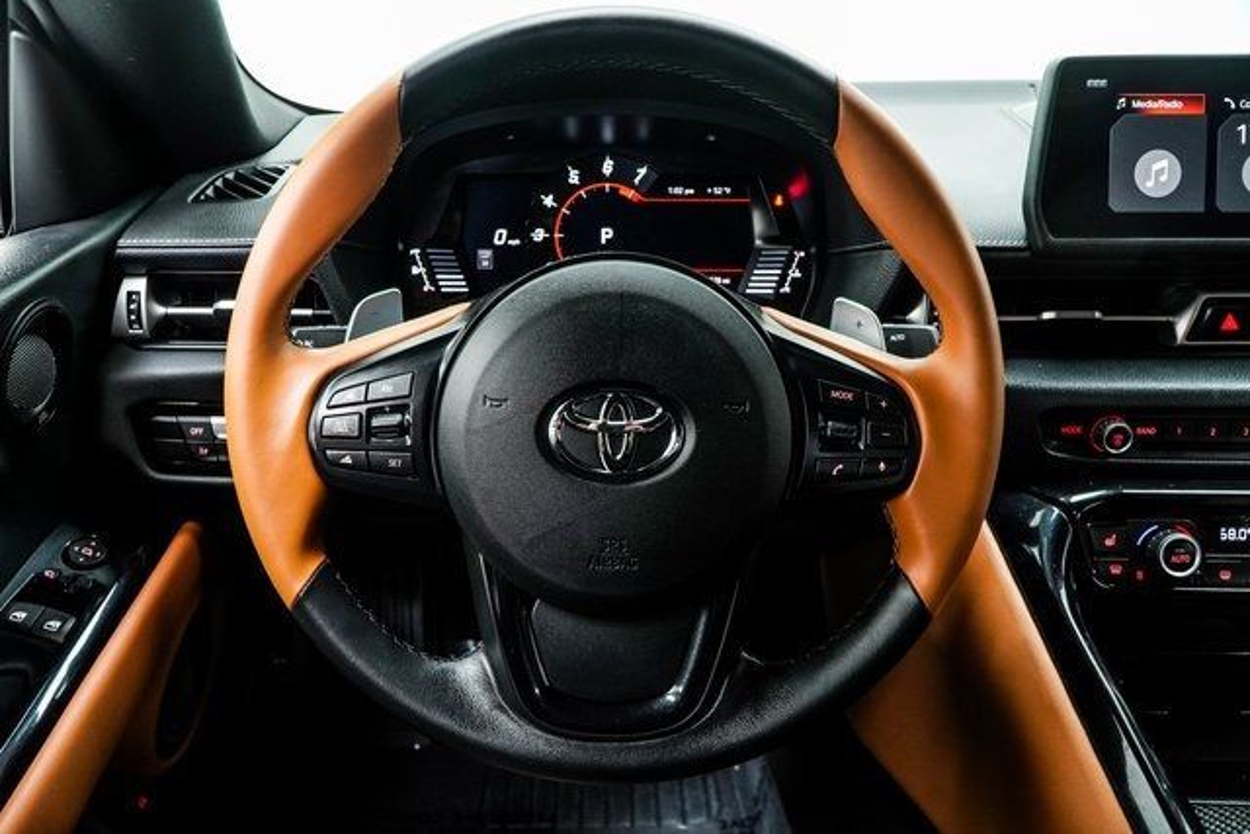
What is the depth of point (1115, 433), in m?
0.559
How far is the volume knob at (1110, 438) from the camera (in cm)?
56.6
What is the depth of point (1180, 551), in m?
0.541
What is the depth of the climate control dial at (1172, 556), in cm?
54.8
